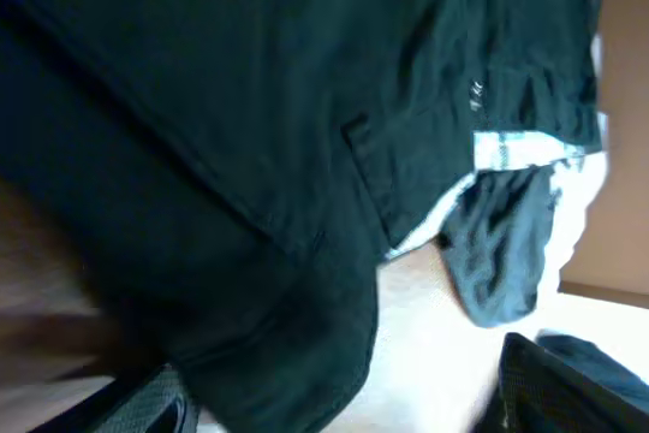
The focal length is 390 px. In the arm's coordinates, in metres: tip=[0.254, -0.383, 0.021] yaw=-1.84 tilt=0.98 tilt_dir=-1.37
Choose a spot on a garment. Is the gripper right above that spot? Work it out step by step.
Garment: pixel (233, 136)
Going straight down, the gripper lands at: (267, 328)
Gap right in the picture ~ -0.010 m
Gap up in the picture ~ 0.054 m
Picture right, in the arm's axes = (cos(yaw), sin(yaw)) = (cos(-1.84), sin(-1.84)) = (-0.266, -0.964)
Picture up, in the arm's axes = (-sin(yaw), cos(yaw)) = (0.964, -0.266)
Move = gap right * picture right + gap up * picture up = -0.010 * (-0.266, -0.964) + 0.054 * (0.964, -0.266) = (0.055, -0.005) m
Goal = tip + move = (0.254, -0.383) + (0.055, -0.005) = (0.309, -0.388) m
Length of the move = sqrt(0.055**2 + (-0.005)**2) = 0.055 m
Lined up (within 0.02 m)? 0.055 >= 0.02, so no
